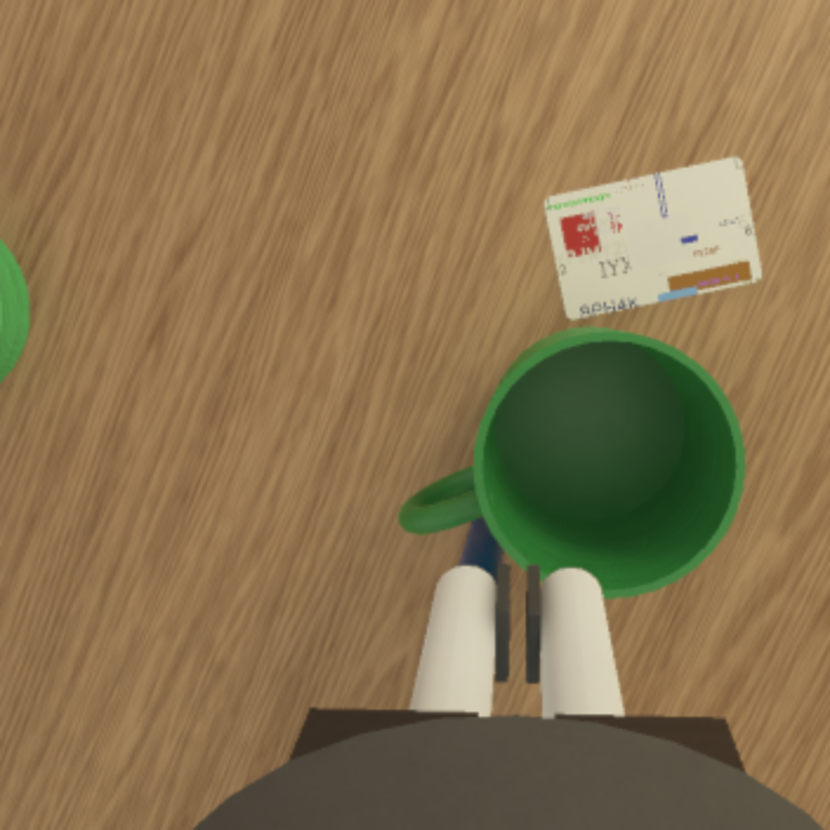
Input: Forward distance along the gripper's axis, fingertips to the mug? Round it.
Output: 7 inches.
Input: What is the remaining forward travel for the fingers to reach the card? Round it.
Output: 8 inches.
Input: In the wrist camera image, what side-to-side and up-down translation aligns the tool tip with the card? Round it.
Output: 2 inches right and 2 inches up.
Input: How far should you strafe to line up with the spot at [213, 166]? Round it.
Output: 5 inches left.
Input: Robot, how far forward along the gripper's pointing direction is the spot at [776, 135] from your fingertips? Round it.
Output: 8 inches.
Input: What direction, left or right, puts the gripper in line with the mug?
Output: Right.
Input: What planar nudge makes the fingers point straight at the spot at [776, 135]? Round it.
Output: 4 inches right and 4 inches up.
